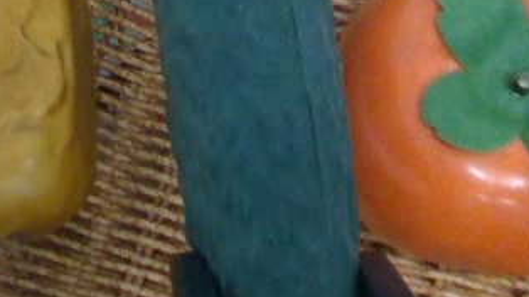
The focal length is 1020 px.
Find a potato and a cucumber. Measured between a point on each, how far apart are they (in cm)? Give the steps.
Potato: pixel (0, 75), depth ≈ 27.1 cm
Cucumber: pixel (253, 75), depth ≈ 16.9 cm
Difference across the image ≈ 5.5 cm
Depth difference = 27.1 − 16.9 = 10.2 cm
Total distance = √(difference across the image² + depth difference²) = √(5.5² + 10.2²) = 11.6 cm
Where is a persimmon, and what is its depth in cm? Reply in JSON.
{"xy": [506, 110], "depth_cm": 23.7}
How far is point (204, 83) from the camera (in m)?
0.172
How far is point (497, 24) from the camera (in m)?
0.242
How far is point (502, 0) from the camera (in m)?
0.243
